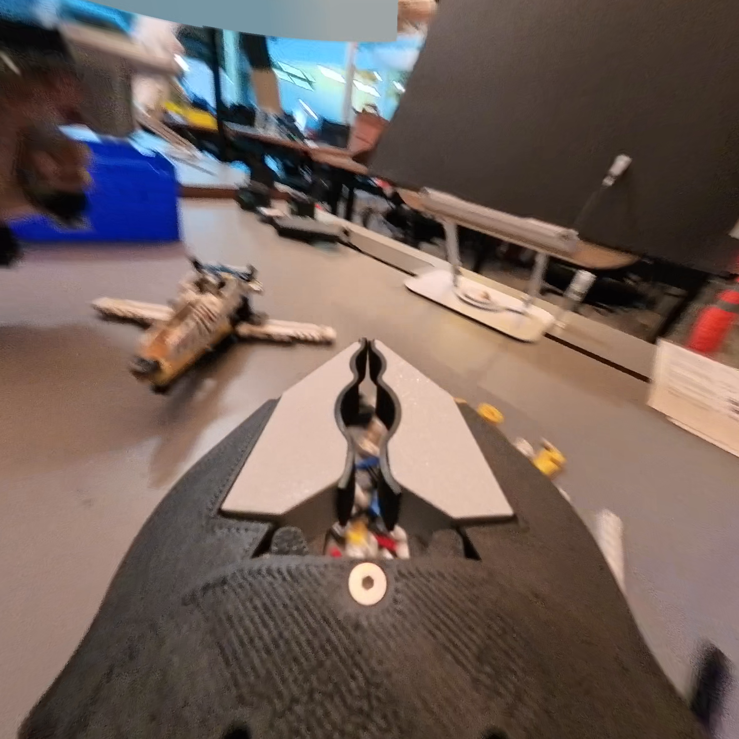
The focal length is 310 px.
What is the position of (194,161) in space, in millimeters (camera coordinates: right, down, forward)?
(-580, -688, 1026)

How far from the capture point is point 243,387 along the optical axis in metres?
0.266

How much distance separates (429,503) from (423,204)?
0.471 meters

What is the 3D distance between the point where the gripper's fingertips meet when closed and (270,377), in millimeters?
160

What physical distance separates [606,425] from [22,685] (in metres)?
0.425

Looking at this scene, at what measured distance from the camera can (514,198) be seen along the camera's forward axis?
15.15 inches

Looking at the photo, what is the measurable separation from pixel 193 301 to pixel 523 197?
0.388 m

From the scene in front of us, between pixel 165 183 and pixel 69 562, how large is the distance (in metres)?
0.498

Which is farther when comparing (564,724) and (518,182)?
(518,182)

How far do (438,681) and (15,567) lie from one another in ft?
0.685

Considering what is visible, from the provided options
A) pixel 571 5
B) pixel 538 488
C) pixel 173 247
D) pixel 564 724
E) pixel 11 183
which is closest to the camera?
pixel 564 724

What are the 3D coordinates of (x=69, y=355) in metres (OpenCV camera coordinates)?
(-0.250, -0.012, 0.258)

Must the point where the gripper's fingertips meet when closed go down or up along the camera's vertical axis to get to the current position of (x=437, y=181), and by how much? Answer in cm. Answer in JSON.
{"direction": "up", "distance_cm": 25.2}

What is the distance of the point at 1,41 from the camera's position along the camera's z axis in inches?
7.57

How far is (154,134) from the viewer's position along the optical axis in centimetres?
140.3

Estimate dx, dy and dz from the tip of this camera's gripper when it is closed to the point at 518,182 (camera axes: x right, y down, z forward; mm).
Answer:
(184, -217, 230)

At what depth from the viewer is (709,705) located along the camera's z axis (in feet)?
0.469

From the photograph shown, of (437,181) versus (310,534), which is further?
(437,181)

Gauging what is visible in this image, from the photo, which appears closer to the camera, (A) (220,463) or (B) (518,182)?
(A) (220,463)

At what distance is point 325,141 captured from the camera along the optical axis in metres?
3.036

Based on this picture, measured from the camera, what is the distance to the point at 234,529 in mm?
61

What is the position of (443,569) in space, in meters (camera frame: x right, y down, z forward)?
(0.012, 0.033, 0.052)

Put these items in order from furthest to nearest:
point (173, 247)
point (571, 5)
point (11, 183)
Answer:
point (173, 247) → point (571, 5) → point (11, 183)

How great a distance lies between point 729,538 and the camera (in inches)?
8.98

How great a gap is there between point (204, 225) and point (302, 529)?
2.240ft

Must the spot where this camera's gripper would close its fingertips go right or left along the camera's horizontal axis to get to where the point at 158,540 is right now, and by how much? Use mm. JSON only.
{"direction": "left", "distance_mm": 40}

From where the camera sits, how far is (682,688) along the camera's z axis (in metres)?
0.152
